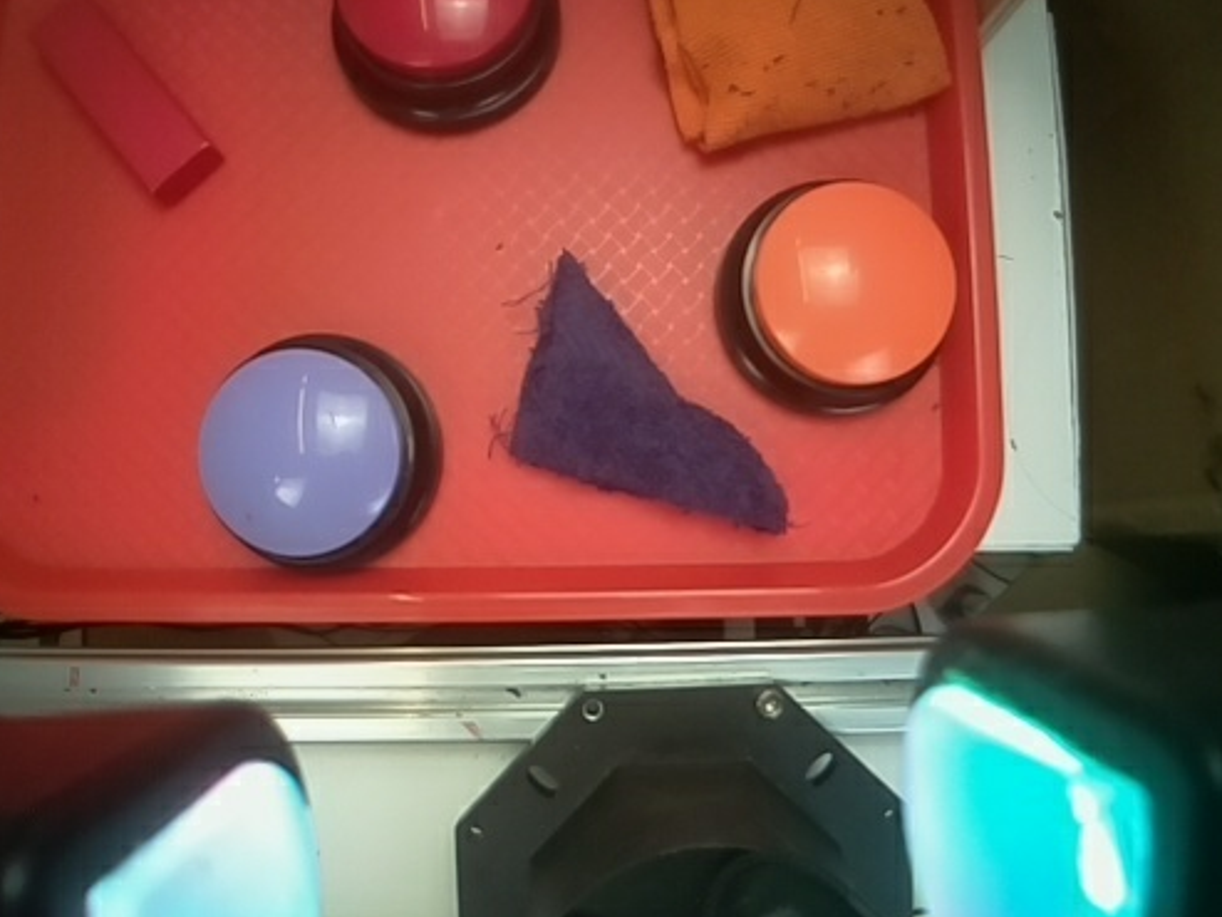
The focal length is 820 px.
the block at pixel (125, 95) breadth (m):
0.030
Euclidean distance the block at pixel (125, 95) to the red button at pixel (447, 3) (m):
0.130
